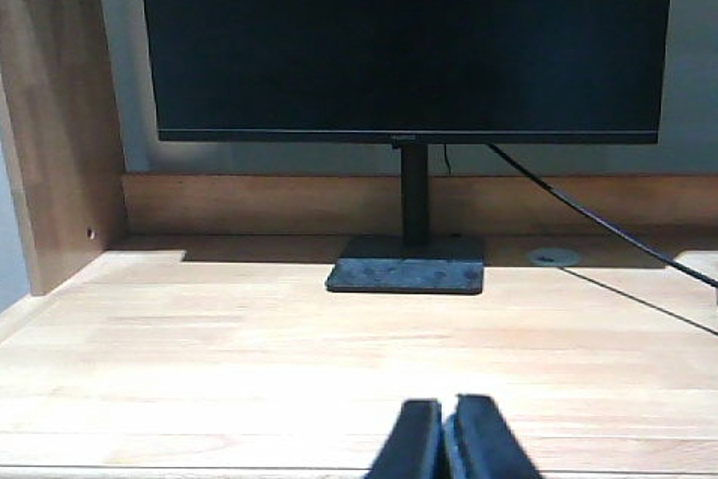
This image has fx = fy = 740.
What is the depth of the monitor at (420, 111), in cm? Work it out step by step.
True span ≈ 54.7 cm
Edges: (156, 111), (660, 111)
Span in the image = 660 − 156 = 504 px
Depth = focal length × true span / span in the image = 740 × 54.7 / 504 = 80.3 cm
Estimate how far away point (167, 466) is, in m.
0.513
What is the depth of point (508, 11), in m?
0.778
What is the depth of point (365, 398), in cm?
59.7
